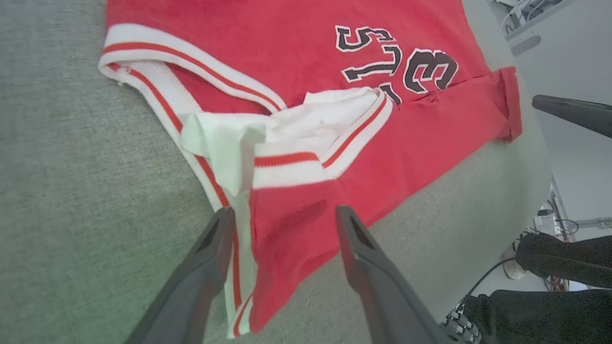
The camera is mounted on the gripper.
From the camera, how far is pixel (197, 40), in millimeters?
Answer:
145 mm
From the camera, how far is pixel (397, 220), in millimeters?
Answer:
224 mm
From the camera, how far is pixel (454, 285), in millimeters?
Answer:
265 mm
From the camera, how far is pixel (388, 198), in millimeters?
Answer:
199 mm
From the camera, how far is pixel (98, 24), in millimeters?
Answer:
124 mm
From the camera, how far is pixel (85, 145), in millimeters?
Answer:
111 mm
